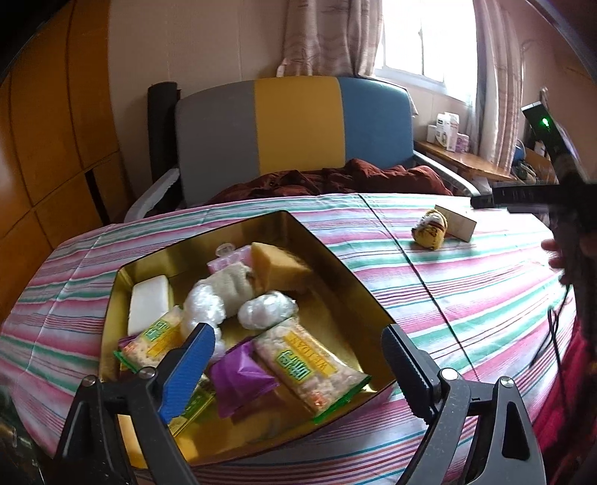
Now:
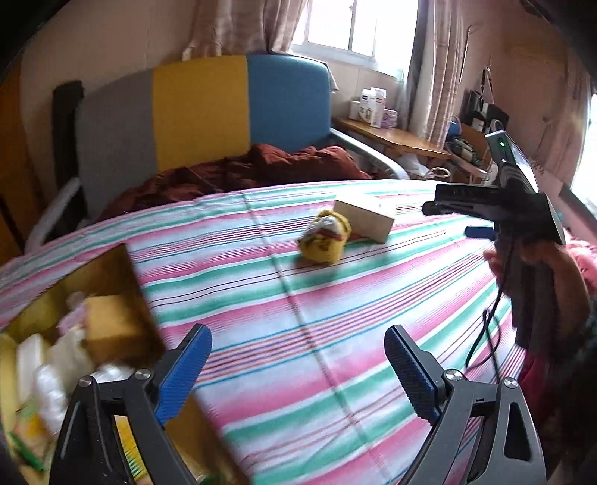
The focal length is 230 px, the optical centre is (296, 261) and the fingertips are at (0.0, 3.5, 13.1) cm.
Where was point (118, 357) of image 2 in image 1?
[280, 290]
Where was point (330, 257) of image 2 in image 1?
[435, 243]
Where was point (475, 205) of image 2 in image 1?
[533, 204]
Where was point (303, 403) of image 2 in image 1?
[430, 330]
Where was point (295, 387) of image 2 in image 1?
[423, 319]
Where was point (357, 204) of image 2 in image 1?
[451, 209]
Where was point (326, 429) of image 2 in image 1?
[444, 349]
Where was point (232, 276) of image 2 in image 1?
[368, 248]
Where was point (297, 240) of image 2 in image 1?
[411, 230]
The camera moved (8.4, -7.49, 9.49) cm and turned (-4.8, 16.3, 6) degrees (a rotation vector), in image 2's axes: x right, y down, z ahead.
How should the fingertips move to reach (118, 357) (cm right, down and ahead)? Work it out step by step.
In image 1: (280, 290)
Lens distortion: too large to triangulate
Depth by eye: about 15.1 cm
Right of the camera: about -16.6 cm
Down from the camera: about 8.9 cm
Offset = (right, down, depth) - fingertips = (-16.6, 8.9, 15.1) - (0.0, 3.5, 13.1) = (-16.6, 5.4, 2.0) cm
Would closing now pinch that exact spot? no
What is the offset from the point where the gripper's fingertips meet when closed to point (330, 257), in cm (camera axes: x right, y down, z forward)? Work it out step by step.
In image 1: (435, 243)
Lens distortion: too large to triangulate
Depth by eye: about 28.1 cm
Right of the camera = (x - centre x) * depth / focal length = (330 - 296) * 28.1 / 230 = 4.2 cm
Down from the camera = (y - centre y) * depth / focal length = (257 - 261) * 28.1 / 230 = -0.5 cm
Offset = (right, down, depth) - fingertips = (4.2, -0.5, 28.1) - (0.0, 3.5, 13.1) = (4.2, -4.0, 15.0) cm
Would closing now pinch that exact spot? no
